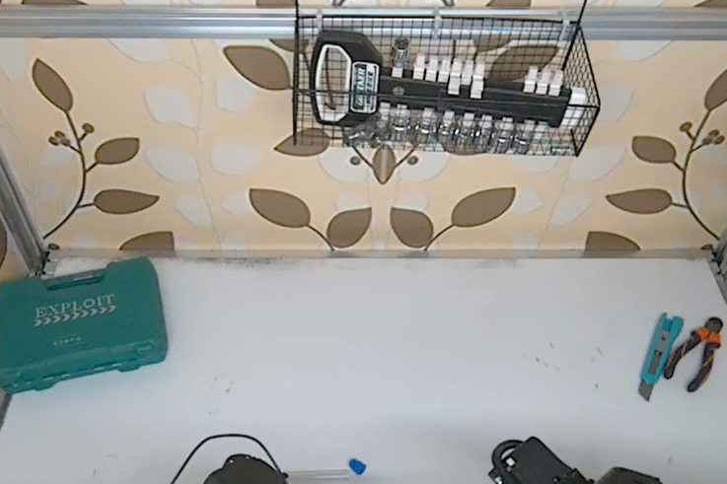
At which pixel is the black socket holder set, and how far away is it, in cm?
(349, 84), 86.3 cm
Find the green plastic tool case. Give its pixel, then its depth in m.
(57, 326), 1.074 m
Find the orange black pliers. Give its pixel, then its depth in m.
(708, 338), 1.105 m
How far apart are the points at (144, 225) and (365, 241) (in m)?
0.38
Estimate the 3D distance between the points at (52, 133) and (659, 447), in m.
0.99
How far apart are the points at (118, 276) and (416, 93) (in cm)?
57.6
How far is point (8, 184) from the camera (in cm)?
113.5
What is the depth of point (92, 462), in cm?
99.3
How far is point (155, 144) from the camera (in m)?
1.09
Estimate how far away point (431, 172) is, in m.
1.14
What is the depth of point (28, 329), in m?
1.07
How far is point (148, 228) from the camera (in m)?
1.24
